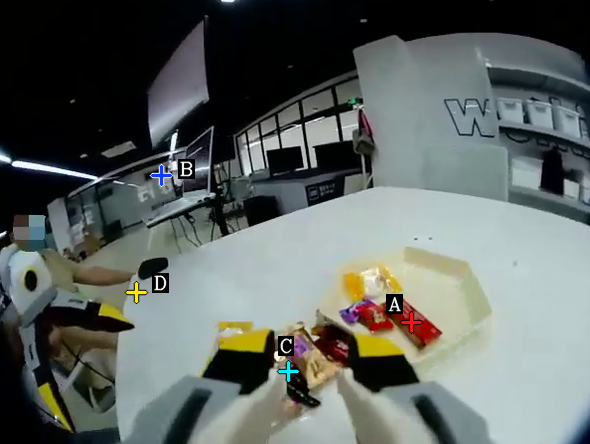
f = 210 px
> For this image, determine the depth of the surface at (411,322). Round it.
The surface at (411,322) lies at roughly 0.17m from the camera.
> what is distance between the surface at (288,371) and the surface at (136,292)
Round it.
The distance of the surface at (288,371) from the surface at (136,292) is about 0.42m.
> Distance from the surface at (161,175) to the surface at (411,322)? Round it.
The surface at (161,175) lies at a distance from the surface at (411,322) of about 7.02m.
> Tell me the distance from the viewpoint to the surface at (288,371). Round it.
The z-distance from the camera to the surface at (288,371) is 0.16m.
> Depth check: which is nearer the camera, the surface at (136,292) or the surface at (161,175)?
Of the surface at (136,292) and the surface at (161,175), the camera is closer to the surface at (136,292).
